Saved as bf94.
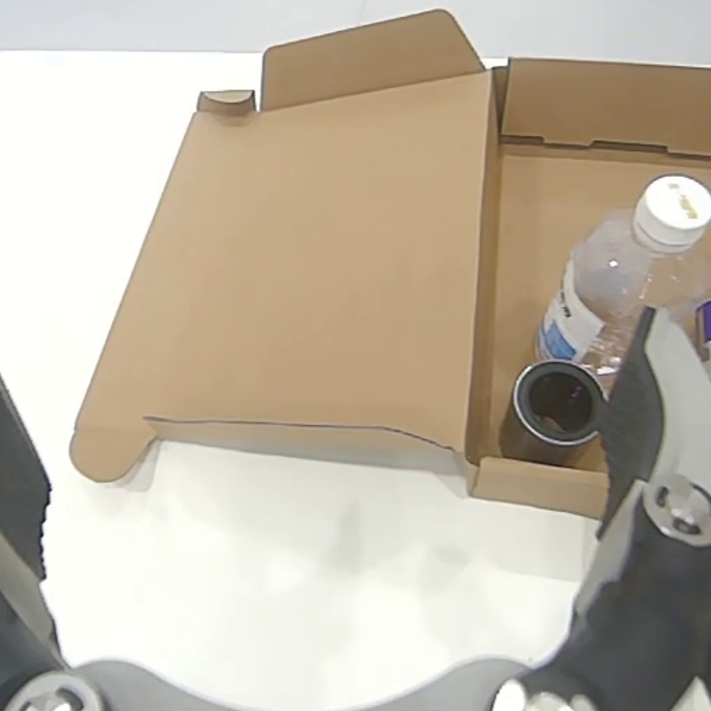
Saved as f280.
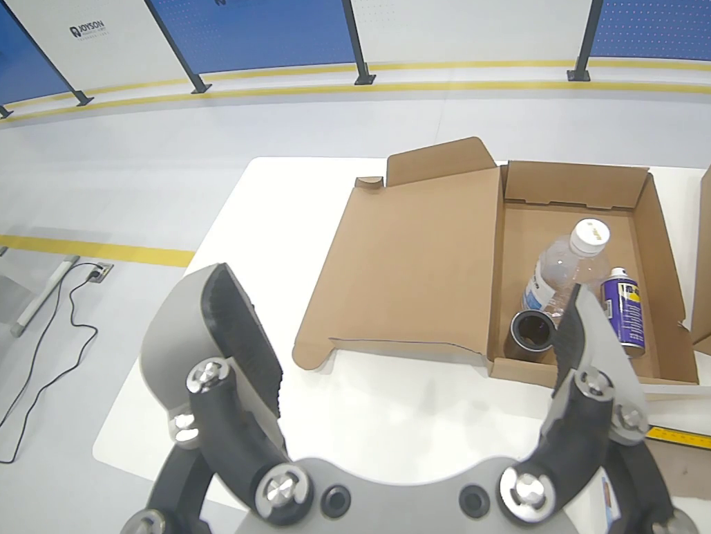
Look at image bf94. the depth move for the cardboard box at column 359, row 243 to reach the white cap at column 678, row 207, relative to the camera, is closer
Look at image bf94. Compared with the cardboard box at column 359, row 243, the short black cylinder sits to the right in the photo.
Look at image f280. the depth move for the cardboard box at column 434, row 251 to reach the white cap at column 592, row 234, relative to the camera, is closer
